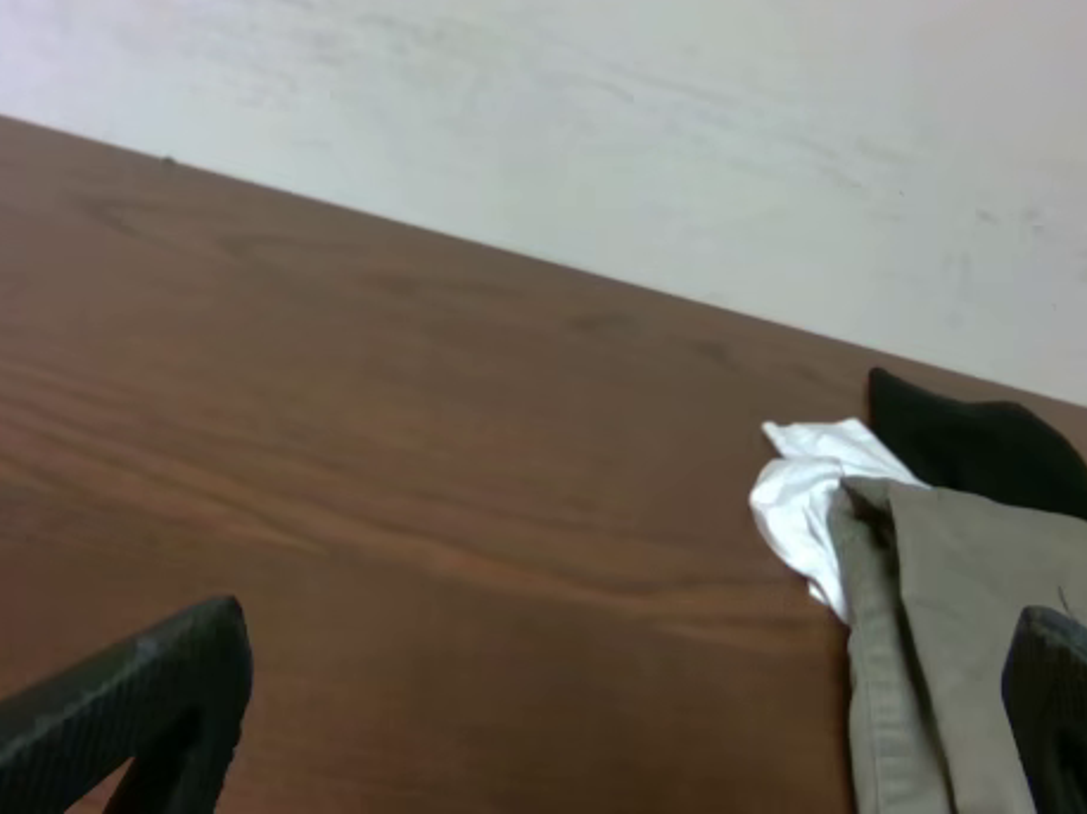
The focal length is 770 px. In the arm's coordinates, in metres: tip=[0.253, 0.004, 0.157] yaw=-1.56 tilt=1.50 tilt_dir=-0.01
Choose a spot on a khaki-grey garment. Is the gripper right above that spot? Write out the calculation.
Khaki-grey garment: pixel (995, 561)
Spot straight below the gripper: below the picture
Error right in the picture ≈ 0.186 m
Error up in the picture ≈ 0.185 m
Picture right, in the arm's axes = (cos(yaw), sin(yaw)) = (cos(-1.56), sin(-1.56)) = (0.011, -1.000)
Picture up, in the arm's axes = (-sin(yaw), cos(yaw)) = (1.000, 0.011)
Move = error right × picture right + error up × picture up = 0.186 × (0.011, -1.000) + 0.185 × (1.000, 0.011) = (0.187, -0.184) m
New position = tip + move = (0.253, 0.004) + (0.187, -0.184) = (0.440, -0.180) m
Distance to move = √(0.187² + (-0.184)²) = 0.262 m
Lined up (within 0.02 m)? 0.262 ≥ 0.02, so no
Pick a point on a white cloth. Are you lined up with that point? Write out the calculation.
White cloth: pixel (831, 449)
Spot straight below the gripper: below the picture
Error right in the picture ≈ 0.158 m
Error up in the picture ≈ 0.321 m
Picture right, in the arm's axes = (cos(yaw), sin(yaw)) = (cos(-1.56), sin(-1.56)) = (0.011, -1.000)
Picture up, in the arm's axes = (-sin(yaw), cos(yaw)) = (1.000, 0.011)
Move = error right × picture right + error up × picture up = 0.158 × (0.011, -1.000) + 0.321 × (1.000, 0.011) = (0.323, -0.154) m
New position = tip + move = (0.253, 0.004) + (0.323, -0.154) = (0.576, -0.150) m
Distance to move = √(0.323² + (-0.154)²) = 0.358 m
Lined up (within 0.02 m)? 0.358 ≥ 0.02, so no
